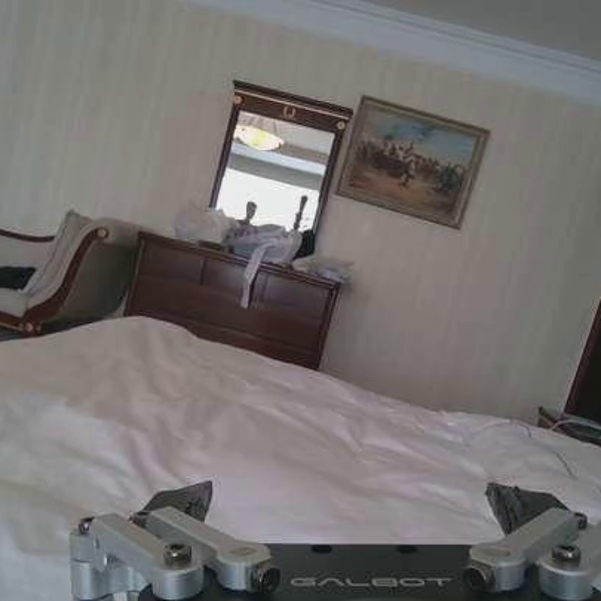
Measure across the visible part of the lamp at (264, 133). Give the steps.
Actual size ≈ 30.3 cm
Opposite edges: (236, 124), (282, 140)
Size in pixels = √((282 − 236)² + (140 − 124)²) = 49 px
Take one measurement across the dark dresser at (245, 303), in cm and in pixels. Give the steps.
Actual size ≈ 114.0 cm
Opposite edges: (135, 274), (329, 326)
Size in pixels = √((329 − 135)² + (326 − 274)²) = 201 px
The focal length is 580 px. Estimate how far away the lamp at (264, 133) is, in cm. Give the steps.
Distance = focal length × actual size ÷ size in pixels = 580 × 30.3 ÷ 49 = 358.7 cm
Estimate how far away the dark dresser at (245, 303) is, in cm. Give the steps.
Distance = focal length × actual size ÷ size in pixels = 580 × 114.0 ÷ 201 = 329.0 cm
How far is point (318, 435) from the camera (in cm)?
114.6
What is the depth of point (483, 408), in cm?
374.8
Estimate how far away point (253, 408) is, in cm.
121.0
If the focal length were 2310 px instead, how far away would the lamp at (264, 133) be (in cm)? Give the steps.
Distance = focal length × actual size ÷ size in pixels = 2310 × 30.3 ÷ 49 = 1428.4 cm
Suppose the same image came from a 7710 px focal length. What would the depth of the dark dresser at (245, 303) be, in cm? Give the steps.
Distance = focal length × actual size ÷ size in pixels = 7710 × 114.0 ÷ 201 = 4372.8 cm
